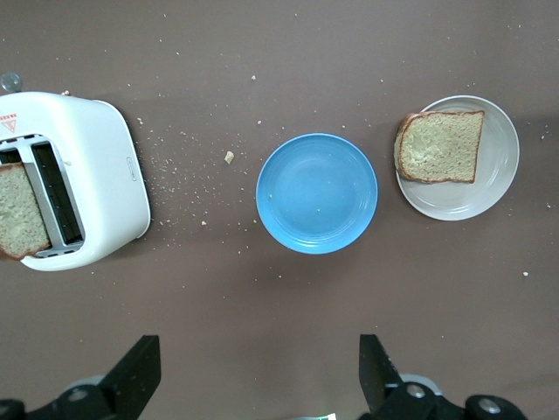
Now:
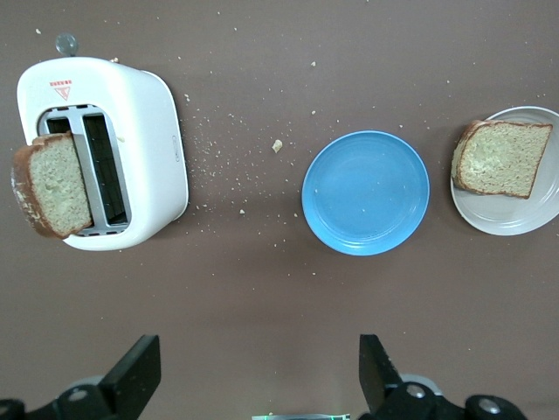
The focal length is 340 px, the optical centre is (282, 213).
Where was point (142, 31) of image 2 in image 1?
[92, 64]
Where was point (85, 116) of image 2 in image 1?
[33, 146]
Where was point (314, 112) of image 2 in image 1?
[259, 122]
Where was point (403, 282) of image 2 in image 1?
[367, 276]
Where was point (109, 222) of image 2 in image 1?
[66, 242]
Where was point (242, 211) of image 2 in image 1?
[204, 222]
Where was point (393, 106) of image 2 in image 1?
[333, 108]
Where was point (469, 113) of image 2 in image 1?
[406, 107]
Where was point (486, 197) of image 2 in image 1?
[434, 185]
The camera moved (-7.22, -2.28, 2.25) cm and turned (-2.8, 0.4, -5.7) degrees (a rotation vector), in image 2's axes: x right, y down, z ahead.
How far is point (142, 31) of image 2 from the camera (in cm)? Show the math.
Match in image 1: (92, 64)
Lens distortion: small
Without the rotation = (92, 64) rotated by (2.8, -0.4, 5.7) degrees = (101, 24)
Parallax in x = 101 - 142 = -41 px
Pixels from centre = 101 - 282 = -181 px
Depth = (focal length · move right - pixels from centre · move ahead) / parallax = (340 · (-7.22) - (-181) · 2.25) / (-41) = (-2454.8 - (-407.25)) / (-41) = -2047.55 / (-41) = 49.9 cm
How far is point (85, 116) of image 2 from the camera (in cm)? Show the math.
Match in image 1: (33, 146)
Lens distortion: small
Without the rotation = (33, 146) rotated by (2.8, -0.4, 5.7) degrees = (35, 103)
Parallax in x = 35 - 85 = -50 px
Pixels from centre = 35 - 282 = -247 px
Depth = (focal length · move right - pixels from centre · move ahead) / parallax = (340 · (-7.22) - (-247) · 2.25) / (-50) = (-2454.8 - (-555.75)) / (-50) = -1899.05 / (-50) = 38.0 cm
